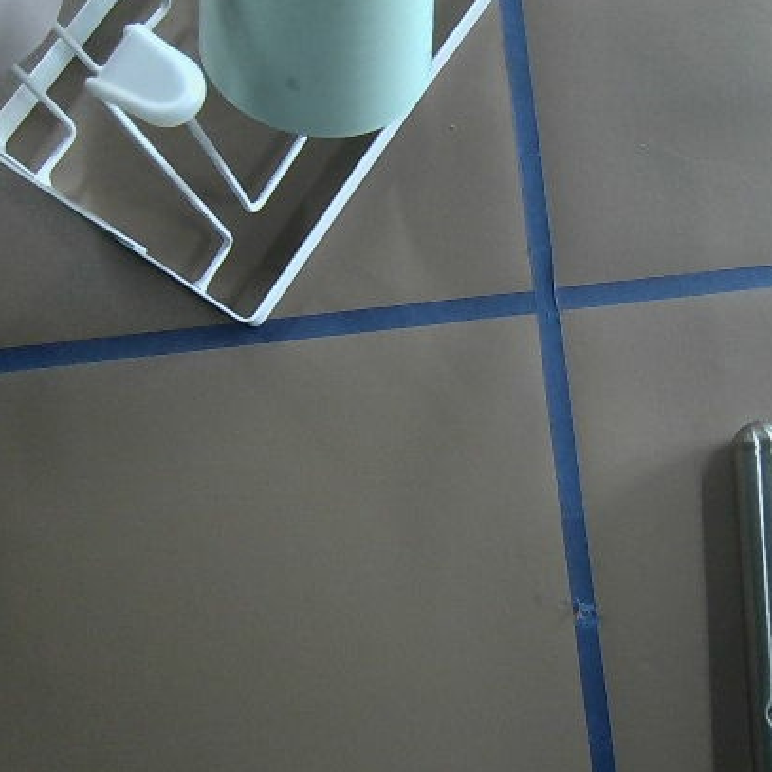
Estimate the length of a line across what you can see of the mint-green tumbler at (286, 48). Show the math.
Actual size ≈ 7.1 cm
Edges: (200, 48), (431, 48)
Size in pixels = 431 - 200 = 231 px
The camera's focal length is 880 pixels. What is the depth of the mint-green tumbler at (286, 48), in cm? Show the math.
Depth = focal length · actual size / size in pixels = 880 · 7.1 / 231 = 27.0 cm
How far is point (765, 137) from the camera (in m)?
0.39
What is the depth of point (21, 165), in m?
0.36
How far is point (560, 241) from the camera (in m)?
0.38
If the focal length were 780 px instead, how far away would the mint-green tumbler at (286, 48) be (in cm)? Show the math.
Depth = focal length · actual size / size in pixels = 780 · 7.1 / 231 = 24.0 cm
